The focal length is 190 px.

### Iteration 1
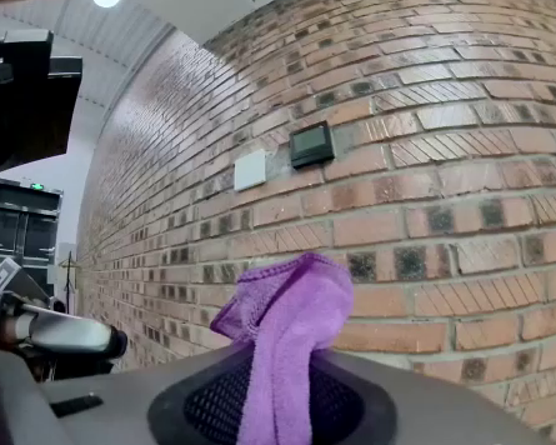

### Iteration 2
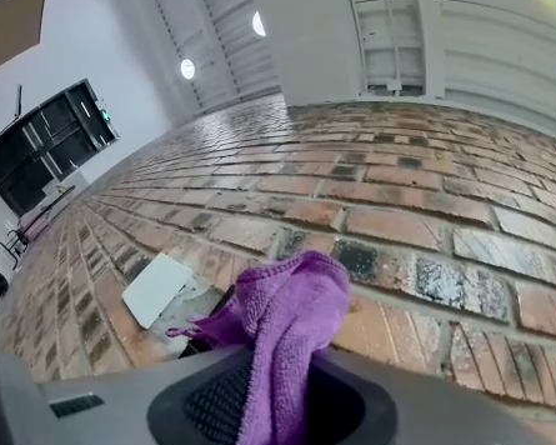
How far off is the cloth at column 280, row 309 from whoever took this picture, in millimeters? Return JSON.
{"value_mm": 93}

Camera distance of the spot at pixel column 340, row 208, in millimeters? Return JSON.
{"value_mm": 246}

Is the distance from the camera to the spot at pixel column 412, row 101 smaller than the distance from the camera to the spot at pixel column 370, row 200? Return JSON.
{"value": false}

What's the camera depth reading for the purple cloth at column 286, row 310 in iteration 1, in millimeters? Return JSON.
{"value_mm": 92}

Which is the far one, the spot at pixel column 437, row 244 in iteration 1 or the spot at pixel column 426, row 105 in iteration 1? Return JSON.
{"value": "spot at pixel column 426, row 105 in iteration 1"}

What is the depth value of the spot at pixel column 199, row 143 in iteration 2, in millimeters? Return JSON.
{"value_mm": 982}

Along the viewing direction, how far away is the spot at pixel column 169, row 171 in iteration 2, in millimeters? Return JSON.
{"value_mm": 693}

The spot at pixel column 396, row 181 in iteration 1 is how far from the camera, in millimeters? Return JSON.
{"value_mm": 294}

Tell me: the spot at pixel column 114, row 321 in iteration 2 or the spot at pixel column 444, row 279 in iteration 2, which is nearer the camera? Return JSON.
{"value": "spot at pixel column 444, row 279 in iteration 2"}

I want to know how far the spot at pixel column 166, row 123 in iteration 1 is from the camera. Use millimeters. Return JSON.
{"value_mm": 877}

